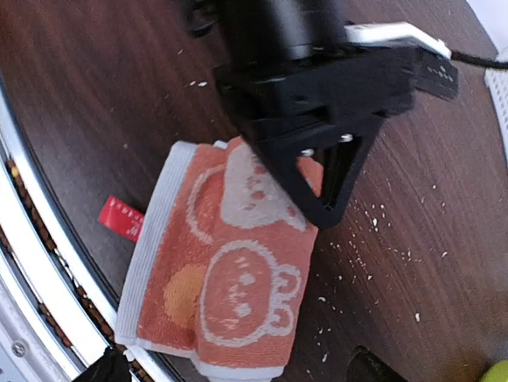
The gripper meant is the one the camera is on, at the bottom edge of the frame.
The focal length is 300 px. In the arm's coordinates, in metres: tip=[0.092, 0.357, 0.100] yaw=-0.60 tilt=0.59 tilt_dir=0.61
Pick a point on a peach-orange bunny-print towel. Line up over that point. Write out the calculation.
Peach-orange bunny-print towel: at (215, 282)
Going straight down, the gripper lands at: (218, 338)
Gap right in the picture: about 0.001 m
Gap up in the picture: about 0.026 m
Picture right, in the arm's axes = (cos(yaw), sin(yaw)) = (cos(-0.60), sin(-0.60)) = (0.825, -0.565)
Picture up, in the arm's axes = (-sin(yaw), cos(yaw)) = (0.565, 0.825)
Move = gap right * picture right + gap up * picture up = 0.001 * (0.825, -0.565) + 0.026 * (0.565, 0.825) = (0.016, 0.021) m
New position = tip + move = (0.092, 0.357) + (0.016, 0.021) = (0.108, 0.378) m
Distance to move = sqrt(0.016^2 + 0.021^2) = 0.026 m
Lined up already (within 0.02 m)? 0.026 >= 0.02, so no
